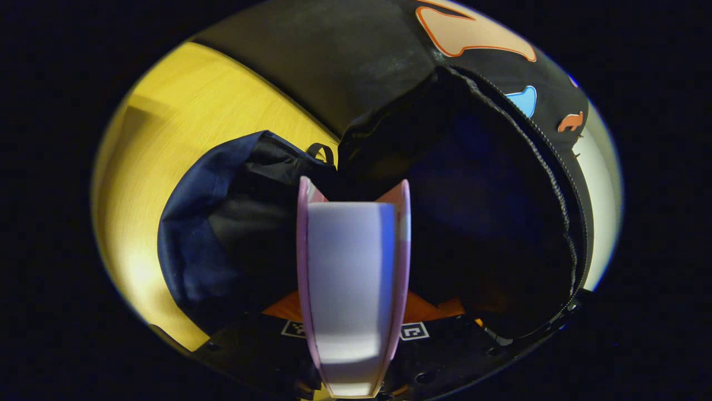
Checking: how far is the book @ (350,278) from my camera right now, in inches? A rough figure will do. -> 2 in
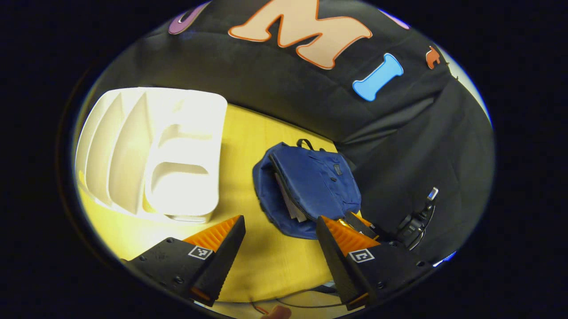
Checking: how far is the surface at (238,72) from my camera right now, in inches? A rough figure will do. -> 14 in
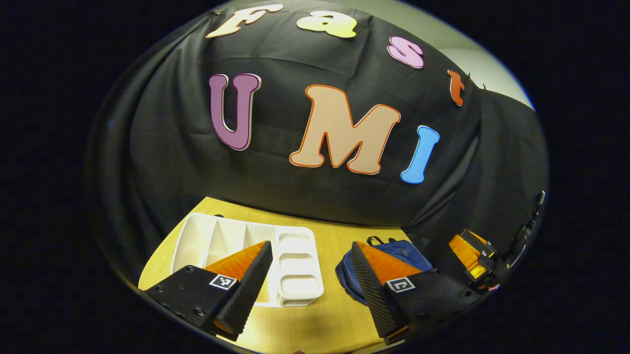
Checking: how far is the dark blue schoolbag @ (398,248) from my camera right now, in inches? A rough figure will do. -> 19 in
